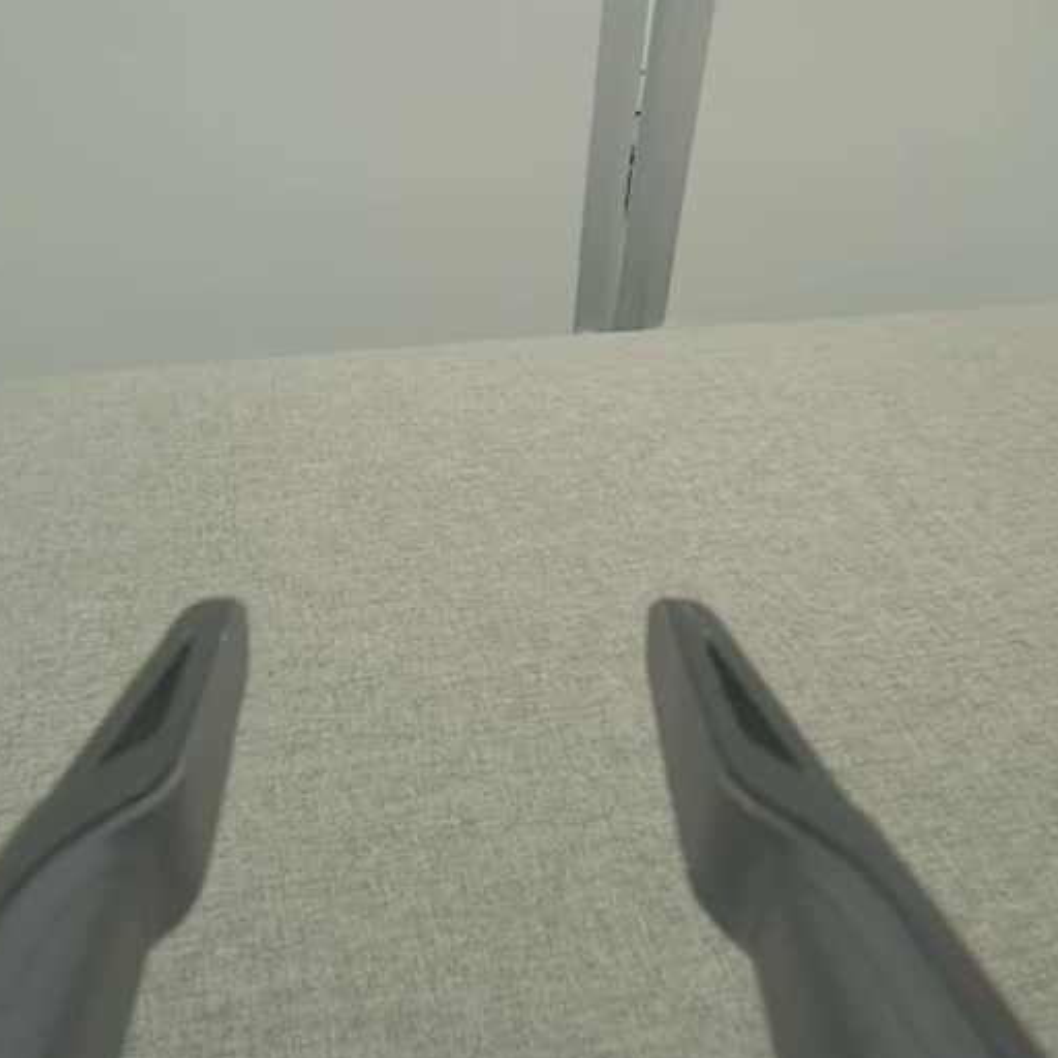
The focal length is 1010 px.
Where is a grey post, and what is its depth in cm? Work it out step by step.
Location: (664, 100)
Opposite edges: (596, 92), (699, 102)
Size in the image = sqrt((699 - 596)^2 + (102 - 92)^2) = 103 px
Physical size: about 7.2 cm
Distance = focal length * physical size / size in the image = 1010 * 7.2 / 103 = 70.6 cm
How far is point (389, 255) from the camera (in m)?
0.70
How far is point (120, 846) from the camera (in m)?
0.08
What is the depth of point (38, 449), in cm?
34.6
